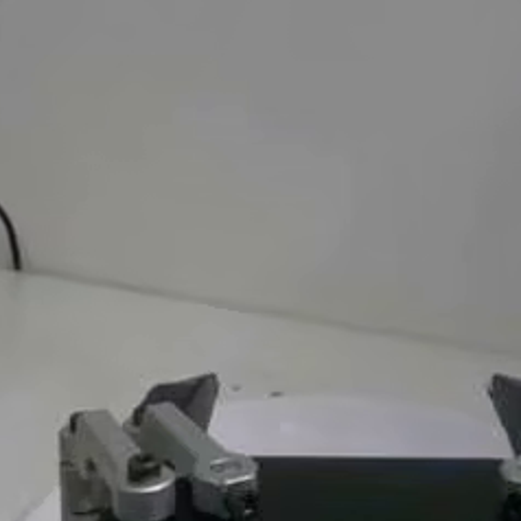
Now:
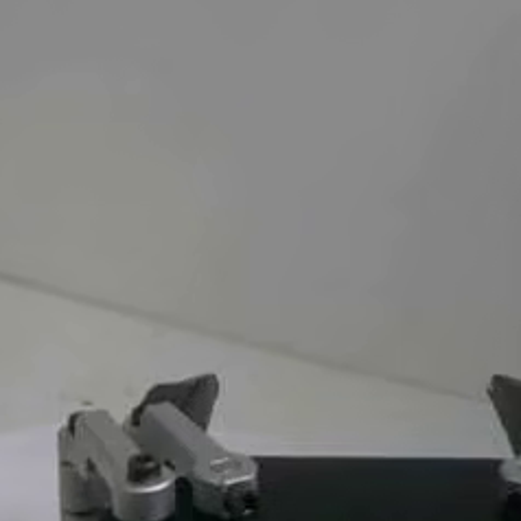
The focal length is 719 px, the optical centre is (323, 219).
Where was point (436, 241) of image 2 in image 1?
[513, 226]
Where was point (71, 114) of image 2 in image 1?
[183, 145]
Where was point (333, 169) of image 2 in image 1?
[416, 171]
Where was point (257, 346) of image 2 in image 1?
[361, 331]
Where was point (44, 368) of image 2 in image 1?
[192, 364]
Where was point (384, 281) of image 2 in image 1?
[469, 265]
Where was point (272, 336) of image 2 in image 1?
[374, 320]
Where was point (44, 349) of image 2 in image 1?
[187, 347]
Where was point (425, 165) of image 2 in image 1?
[498, 160]
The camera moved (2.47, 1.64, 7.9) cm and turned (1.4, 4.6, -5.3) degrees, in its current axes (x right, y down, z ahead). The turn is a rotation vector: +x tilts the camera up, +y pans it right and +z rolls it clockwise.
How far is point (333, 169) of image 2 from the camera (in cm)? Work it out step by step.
Match in image 1: (416, 171)
Lens distortion: small
With the camera's turn undone = (416, 171) rotated by (-1.4, -4.6, 5.3) degrees = (361, 195)
Disparity in x = 361 - 333 = 28 px
Pixels from centre = 361 - 323 = 38 px
Depth = (focal length * move right - pixels from centre * move ahead) / disparity = (719 * 2.47 - 38 * 7.9) / 28 = (1775.93 - 300.2) / 28 = 1475.73 / 28 = 52.7 cm
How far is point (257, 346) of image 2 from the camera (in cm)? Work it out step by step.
Match in image 1: (361, 331)
Lens distortion: small
With the camera's turn undone = (361, 331) rotated by (-1.4, -4.6, 5.3) degrees = (292, 349)
Disparity in x = 292 - 257 = 35 px
Pixels from centre = 292 - 323 = -31 px
Depth = (focal length * move right - pixels from centre * move ahead) / disparity = (719 * 2.47 - (-31) * 7.9) / 35 = (1775.93 - (-244.9)) / 35 = 2020.83 / 35 = 57.7 cm
